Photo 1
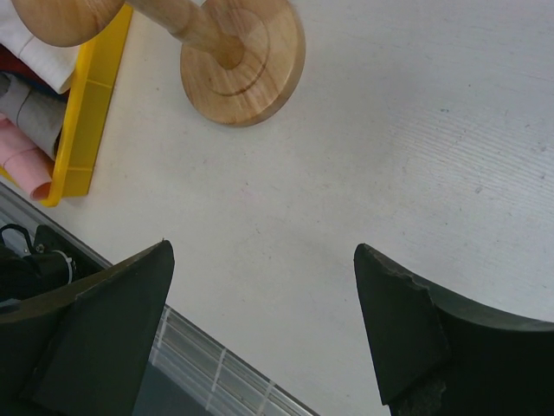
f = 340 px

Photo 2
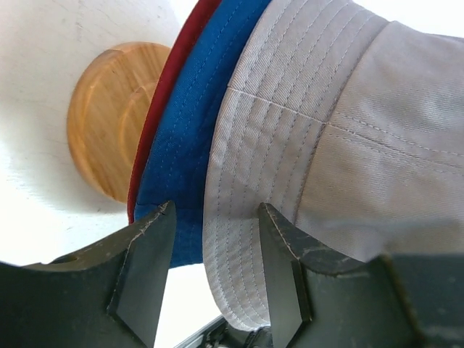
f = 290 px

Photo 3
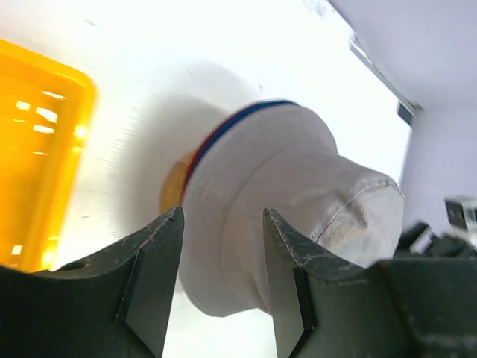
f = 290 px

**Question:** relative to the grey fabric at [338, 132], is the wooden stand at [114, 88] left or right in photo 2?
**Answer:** Left

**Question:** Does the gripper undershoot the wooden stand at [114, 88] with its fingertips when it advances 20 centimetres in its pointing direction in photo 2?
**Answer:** No

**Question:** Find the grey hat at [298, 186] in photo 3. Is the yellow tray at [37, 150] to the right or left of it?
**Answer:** Left

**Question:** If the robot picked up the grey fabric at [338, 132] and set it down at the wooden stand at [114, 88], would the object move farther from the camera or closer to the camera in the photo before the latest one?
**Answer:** Farther

